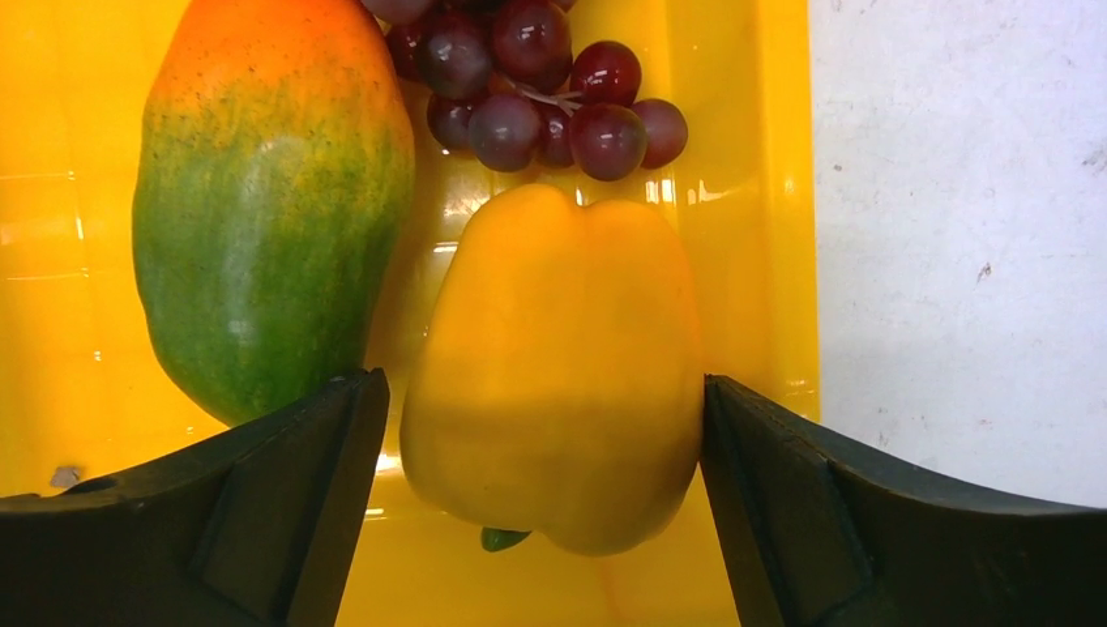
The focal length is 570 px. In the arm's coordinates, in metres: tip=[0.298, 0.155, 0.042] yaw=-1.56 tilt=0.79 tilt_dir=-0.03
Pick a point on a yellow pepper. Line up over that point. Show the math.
Yellow pepper: pixel (551, 427)
Where the gripper would land: (537, 382)
Gap right in the picture ≈ 0.002 m
Gap up in the picture ≈ -0.002 m
Picture right, in the arm's axes = (cos(yaw), sin(yaw)) = (cos(-1.56), sin(-1.56)) = (0.011, -1.000)
Picture up, in the arm's axes = (-sin(yaw), cos(yaw)) = (1.000, 0.011)
Move = gap right * picture right + gap up * picture up = 0.002 * (0.011, -1.000) + (-0.002) * (1.000, 0.011) = (-0.002, -0.002) m
New position = tip + move = (0.298, 0.155) + (-0.002, -0.002) = (0.296, 0.153) m
Length of the move = sqrt((-0.002)^2 + (-0.002)^2) = 0.003 m
Lined up before the move (within 0.02 m)? 0.003 < 0.02, so yes
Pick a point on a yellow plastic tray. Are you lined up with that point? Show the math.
Yellow plastic tray: pixel (98, 414)
Where the gripper would land: (537, 382)
Gap right in the picture ≈ -0.139 m
Gap up in the picture ≈ -0.016 m
Picture right, in the arm's axes = (cos(yaw), sin(yaw)) = (cos(-1.56), sin(-1.56)) = (0.011, -1.000)
Picture up, in the arm's axes = (-sin(yaw), cos(yaw)) = (1.000, 0.011)
Move = gap right * picture right + gap up * picture up = -0.139 * (0.011, -1.000) + (-0.016) * (1.000, 0.011) = (-0.018, 0.139) m
New position = tip + move = (0.298, 0.155) + (-0.018, 0.139) = (0.280, 0.294) m
Length of the move = sqrt((-0.018)^2 + 0.139^2) = 0.140 m
Lined up (within 0.02 m)? 0.140 >= 0.02, so no
